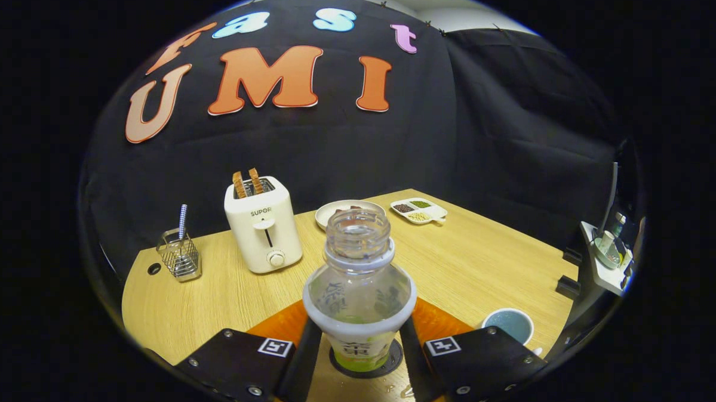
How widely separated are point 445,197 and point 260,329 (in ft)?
3.652

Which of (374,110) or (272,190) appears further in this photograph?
(374,110)

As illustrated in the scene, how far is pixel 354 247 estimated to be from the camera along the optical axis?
76mm

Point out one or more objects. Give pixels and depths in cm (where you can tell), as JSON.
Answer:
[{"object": "divided dish", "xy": [419, 209], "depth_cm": 57.9}, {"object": "plate", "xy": [327, 215]}, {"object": "wooden table", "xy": [482, 265], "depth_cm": 32.4}, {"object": "clear plastic bottle", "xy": [359, 289]}, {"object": "white toaster", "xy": [263, 226], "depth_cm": 24.7}, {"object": "stand", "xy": [607, 253]}]

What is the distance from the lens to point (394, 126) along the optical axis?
0.702 meters

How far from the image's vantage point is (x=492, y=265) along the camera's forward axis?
0.319m

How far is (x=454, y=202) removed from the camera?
3.371 ft

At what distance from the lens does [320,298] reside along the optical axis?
8.6 centimetres

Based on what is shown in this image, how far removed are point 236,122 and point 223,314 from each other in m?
0.498

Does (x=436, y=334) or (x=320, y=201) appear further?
(x=320, y=201)

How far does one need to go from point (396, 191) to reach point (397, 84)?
52.0 centimetres

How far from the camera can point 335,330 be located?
0.077 m

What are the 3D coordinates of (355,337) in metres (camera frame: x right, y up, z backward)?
(-0.002, -0.080, -0.077)

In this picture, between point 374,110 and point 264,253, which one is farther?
point 374,110

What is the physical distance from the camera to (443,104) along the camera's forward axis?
2.666 ft

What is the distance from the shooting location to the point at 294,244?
30.7 centimetres

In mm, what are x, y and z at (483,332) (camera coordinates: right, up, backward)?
(61, -72, -58)

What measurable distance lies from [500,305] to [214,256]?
1.789 feet
